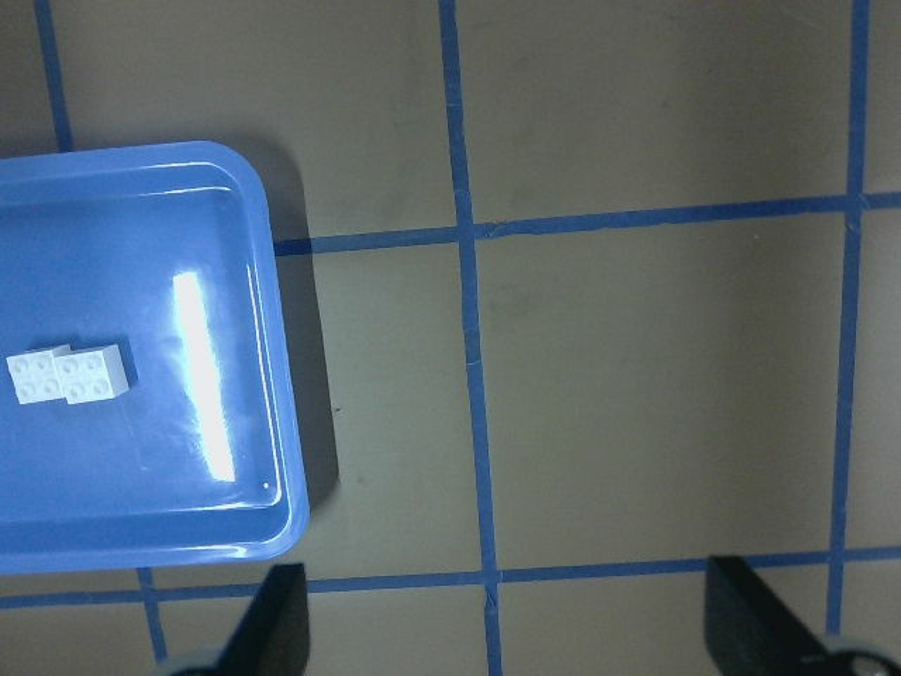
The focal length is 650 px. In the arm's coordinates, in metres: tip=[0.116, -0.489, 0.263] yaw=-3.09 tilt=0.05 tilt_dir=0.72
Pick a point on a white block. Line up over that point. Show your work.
White block: pixel (33, 369)
Spot straight below the gripper: (488, 368)
Offset right in the picture ≈ -0.291 m
Offset up in the picture ≈ 0.007 m
Picture right, in the arm's axes = (cos(yaw), sin(yaw)) = (cos(-3.09), sin(-3.09)) = (-0.999, -0.052)
Picture up, in the arm's axes = (-sin(yaw), cos(yaw)) = (0.052, -0.999)
Move = offset right · picture right + offset up · picture up = -0.291 · (-0.999, -0.052) + 0.007 · (0.052, -0.999) = (0.291, 0.008) m
Goal = tip + move = (0.116, -0.489) + (0.291, 0.008) = (0.407, -0.481) m
Distance to move = √(0.291² + 0.008²) = 0.291 m
Lined up before the move (within 0.02 m)? 0.291 ≥ 0.02, so no
